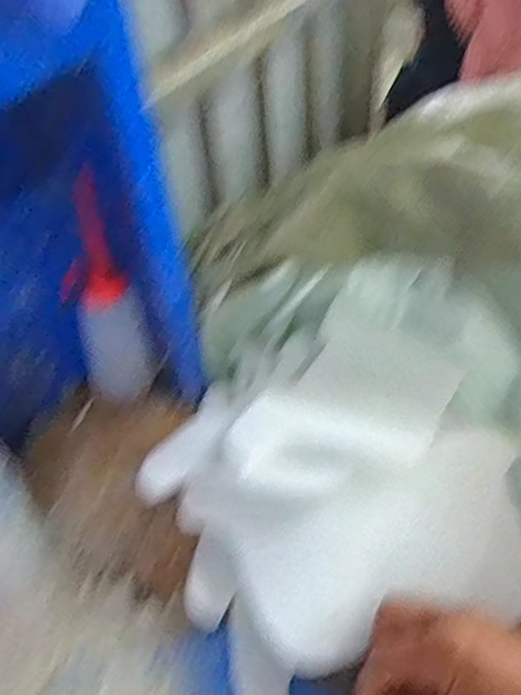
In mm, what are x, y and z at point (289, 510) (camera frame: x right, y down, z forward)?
(19, 108, 399)

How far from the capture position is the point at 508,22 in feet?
4.117

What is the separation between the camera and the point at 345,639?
0.365m

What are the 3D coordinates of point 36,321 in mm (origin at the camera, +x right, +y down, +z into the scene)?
(-175, -20, 490)

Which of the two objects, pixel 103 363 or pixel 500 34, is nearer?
pixel 103 363

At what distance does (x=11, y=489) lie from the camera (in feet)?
1.319

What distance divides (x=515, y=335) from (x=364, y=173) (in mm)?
223

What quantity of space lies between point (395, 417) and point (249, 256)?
21.4 cm

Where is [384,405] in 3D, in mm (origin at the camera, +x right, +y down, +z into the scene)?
(93, 44, 452)

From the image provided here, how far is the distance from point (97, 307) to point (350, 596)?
29.5 cm

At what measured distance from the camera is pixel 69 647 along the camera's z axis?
41.2 centimetres

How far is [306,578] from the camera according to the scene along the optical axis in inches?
14.93

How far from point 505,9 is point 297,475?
1206 millimetres

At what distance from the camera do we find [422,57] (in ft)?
4.683

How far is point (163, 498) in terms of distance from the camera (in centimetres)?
43.6

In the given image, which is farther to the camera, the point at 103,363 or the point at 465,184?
the point at 103,363

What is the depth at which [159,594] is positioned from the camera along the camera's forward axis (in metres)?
0.423

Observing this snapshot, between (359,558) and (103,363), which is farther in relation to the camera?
(103,363)

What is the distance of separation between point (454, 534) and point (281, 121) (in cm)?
53.4

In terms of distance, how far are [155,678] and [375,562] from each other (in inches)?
6.35

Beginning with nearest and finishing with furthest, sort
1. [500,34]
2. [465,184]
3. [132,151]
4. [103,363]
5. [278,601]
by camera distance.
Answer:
[278,601]
[132,151]
[465,184]
[103,363]
[500,34]

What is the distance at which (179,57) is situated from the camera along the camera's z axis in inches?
22.75

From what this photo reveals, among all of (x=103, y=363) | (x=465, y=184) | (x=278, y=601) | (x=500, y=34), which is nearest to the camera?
(x=278, y=601)
